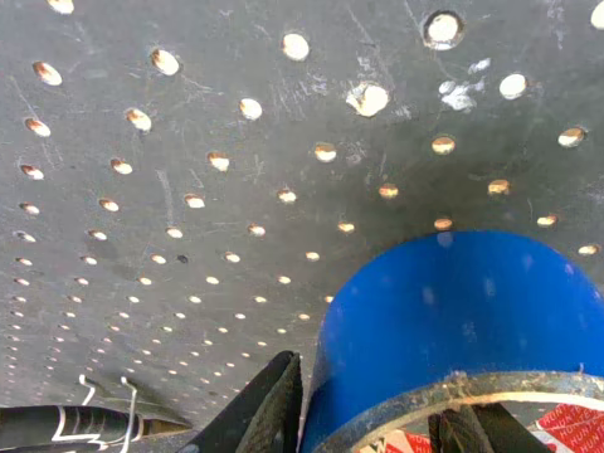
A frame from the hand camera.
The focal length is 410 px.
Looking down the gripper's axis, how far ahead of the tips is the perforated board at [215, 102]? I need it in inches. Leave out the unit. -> 0.5
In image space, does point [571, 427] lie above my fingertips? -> no
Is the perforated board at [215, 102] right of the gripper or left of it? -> left
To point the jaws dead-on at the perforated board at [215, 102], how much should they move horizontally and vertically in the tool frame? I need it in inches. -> left: 1.2, up: 2.3
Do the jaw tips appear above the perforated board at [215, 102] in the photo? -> no
